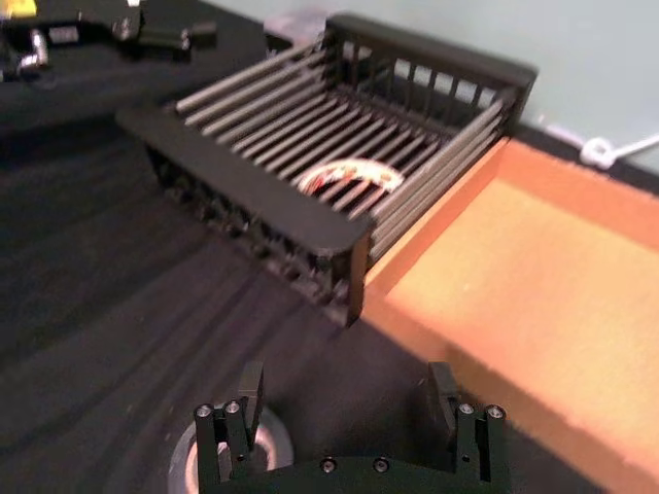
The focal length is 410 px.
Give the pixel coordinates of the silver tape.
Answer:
[184, 460]

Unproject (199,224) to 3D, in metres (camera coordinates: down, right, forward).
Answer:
(-0.024, -0.111, 0.337)

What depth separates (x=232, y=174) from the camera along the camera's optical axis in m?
0.243

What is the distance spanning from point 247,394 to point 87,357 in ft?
0.513

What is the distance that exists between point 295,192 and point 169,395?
0.142 m

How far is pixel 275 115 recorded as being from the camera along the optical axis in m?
0.412

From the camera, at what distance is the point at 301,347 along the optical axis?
261 mm

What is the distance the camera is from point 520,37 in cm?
39.1

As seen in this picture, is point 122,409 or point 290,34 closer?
point 122,409

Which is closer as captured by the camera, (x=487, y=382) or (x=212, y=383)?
(x=487, y=382)

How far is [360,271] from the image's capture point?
0.763 ft

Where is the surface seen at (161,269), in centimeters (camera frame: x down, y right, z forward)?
(1.2, -12.9, 30.6)

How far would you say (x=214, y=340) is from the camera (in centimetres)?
26.5

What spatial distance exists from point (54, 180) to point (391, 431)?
37.6cm

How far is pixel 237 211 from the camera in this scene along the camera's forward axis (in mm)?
308

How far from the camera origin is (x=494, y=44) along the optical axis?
412 mm

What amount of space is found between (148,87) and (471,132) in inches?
16.11

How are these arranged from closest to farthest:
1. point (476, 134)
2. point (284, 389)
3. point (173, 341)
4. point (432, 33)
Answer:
point (284, 389), point (173, 341), point (476, 134), point (432, 33)
